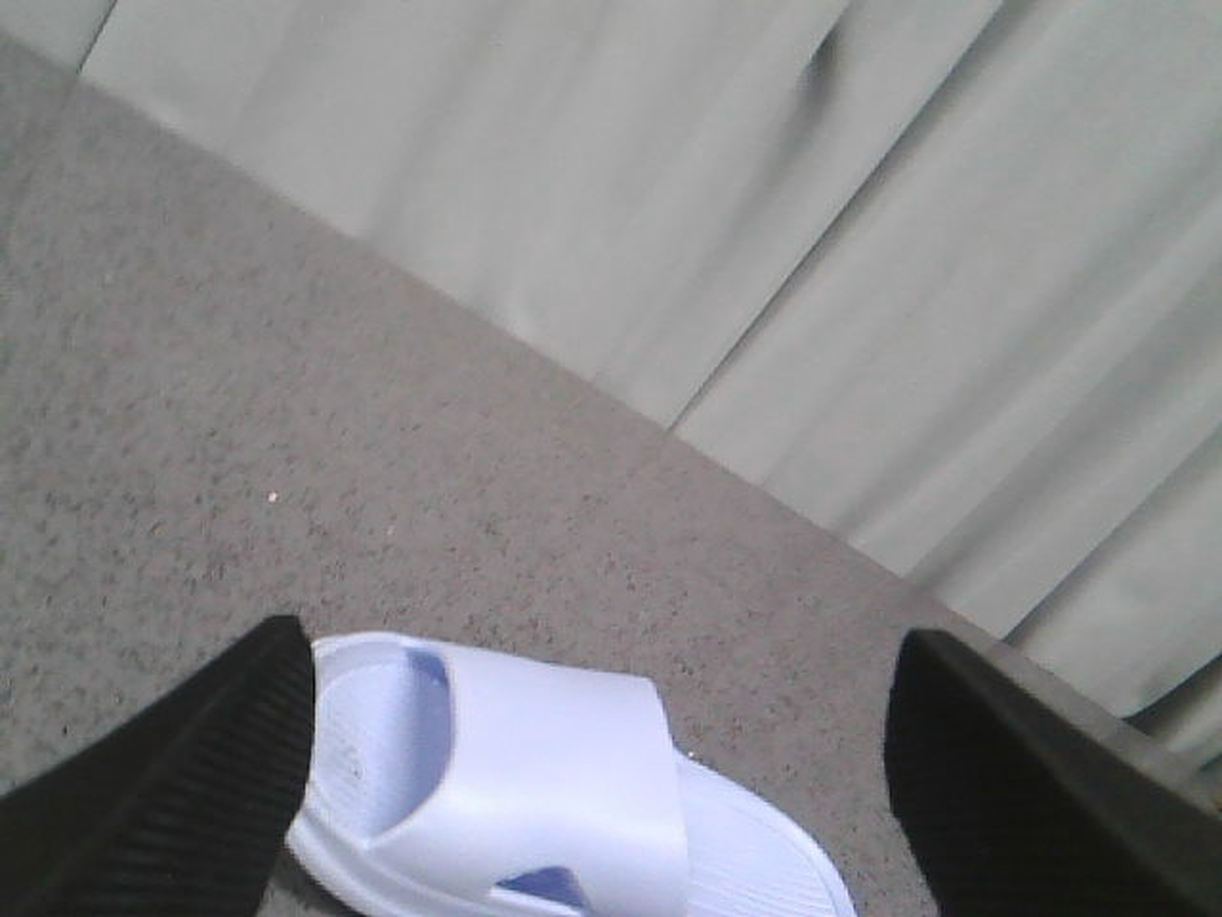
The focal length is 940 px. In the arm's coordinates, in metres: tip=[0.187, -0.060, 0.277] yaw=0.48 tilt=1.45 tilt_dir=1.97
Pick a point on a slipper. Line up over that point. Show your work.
Slipper: at (489, 784)
Spot straight below the gripper: below the image
Offset right in the image ~ 0.054 m
Offset up in the image ~ 0.101 m
Image right, in the arm's axes = (cos(yaw), sin(yaw)) = (cos(0.48), sin(0.48)) = (0.887, 0.462)
Image up, in the arm's axes = (-sin(yaw), cos(yaw)) = (-0.462, 0.887)
Move = offset right * image right + offset up * image up = 0.054 * (0.887, 0.462) + 0.101 * (-0.462, 0.887) = (0.001, 0.115) m
Goal = tip + move = (0.187, -0.060) + (0.001, 0.115) = (0.188, 0.055) m
Distance to move = sqrt(0.001**2 + 0.115**2) = 0.115 m
Already lined up (within 0.02 m)? 0.115 >= 0.02, so no
